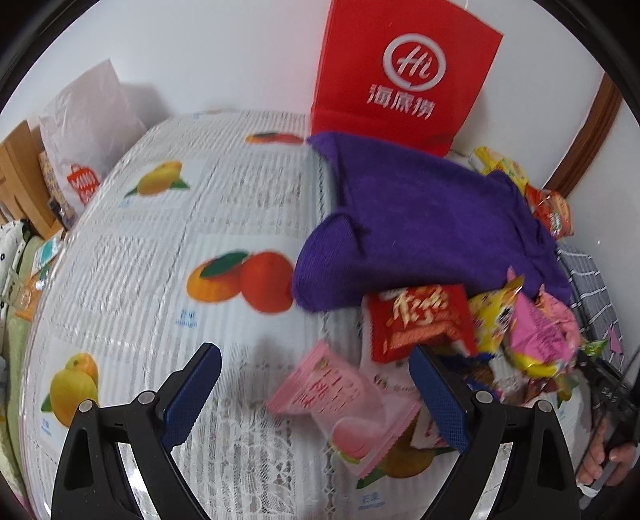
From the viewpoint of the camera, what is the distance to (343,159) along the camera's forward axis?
0.26 metres

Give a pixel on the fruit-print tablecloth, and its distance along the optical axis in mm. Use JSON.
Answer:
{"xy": [168, 248], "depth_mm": 181}

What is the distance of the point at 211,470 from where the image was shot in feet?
0.34

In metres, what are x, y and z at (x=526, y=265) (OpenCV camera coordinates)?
(0.285, -0.017, 0.243)

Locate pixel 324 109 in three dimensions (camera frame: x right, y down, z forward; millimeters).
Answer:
(11, -228, 276)

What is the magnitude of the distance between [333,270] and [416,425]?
11.6 centimetres

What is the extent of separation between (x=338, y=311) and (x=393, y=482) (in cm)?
12.8

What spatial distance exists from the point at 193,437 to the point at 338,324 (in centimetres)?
12.4

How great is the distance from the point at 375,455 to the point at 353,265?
4.47 inches

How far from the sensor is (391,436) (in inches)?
4.17

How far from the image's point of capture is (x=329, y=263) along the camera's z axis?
15.4 cm

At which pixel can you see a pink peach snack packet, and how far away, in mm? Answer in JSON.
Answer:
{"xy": [344, 404], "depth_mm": 119}

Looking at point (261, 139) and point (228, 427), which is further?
point (261, 139)

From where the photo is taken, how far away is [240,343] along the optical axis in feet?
0.50

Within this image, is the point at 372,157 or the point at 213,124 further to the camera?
the point at 213,124

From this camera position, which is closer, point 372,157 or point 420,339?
point 420,339

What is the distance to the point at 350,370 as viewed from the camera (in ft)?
0.44

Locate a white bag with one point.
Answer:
[88,132]

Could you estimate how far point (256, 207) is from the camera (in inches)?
8.59

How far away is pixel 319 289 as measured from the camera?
16.1 cm

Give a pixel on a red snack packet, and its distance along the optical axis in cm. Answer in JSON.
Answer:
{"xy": [416, 320], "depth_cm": 13.9}
